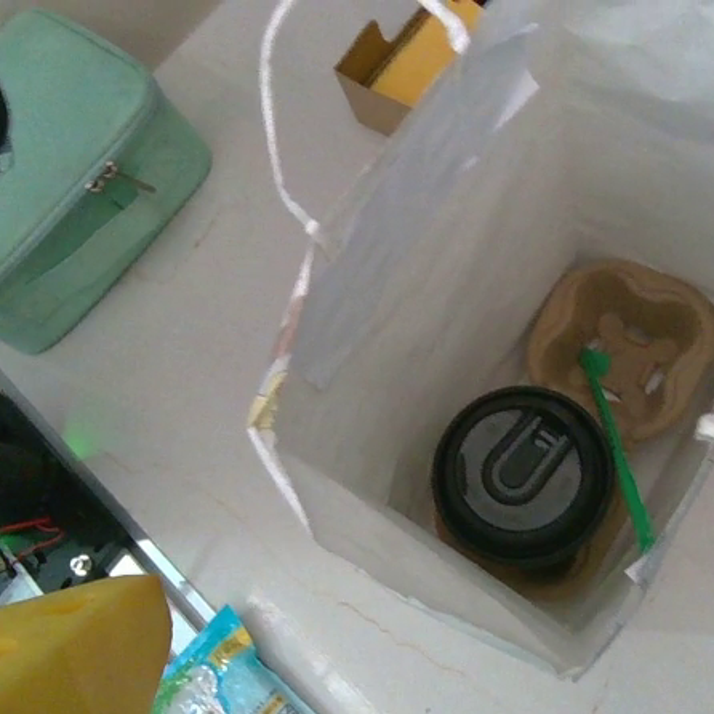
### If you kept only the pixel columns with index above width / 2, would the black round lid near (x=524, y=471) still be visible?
Yes

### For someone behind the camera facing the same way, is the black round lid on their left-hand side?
No

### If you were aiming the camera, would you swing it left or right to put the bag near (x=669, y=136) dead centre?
Right

